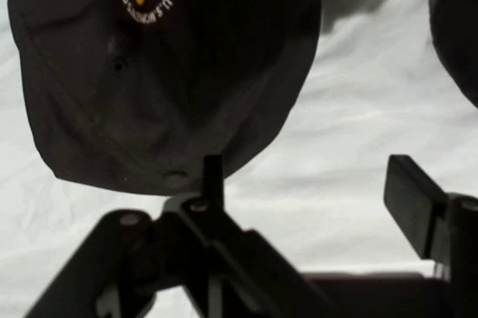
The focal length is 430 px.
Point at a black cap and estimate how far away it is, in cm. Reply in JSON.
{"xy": [164, 11], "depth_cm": 21.2}
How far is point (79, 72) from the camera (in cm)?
23.4
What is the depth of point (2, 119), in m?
0.347
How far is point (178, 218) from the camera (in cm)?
12.5
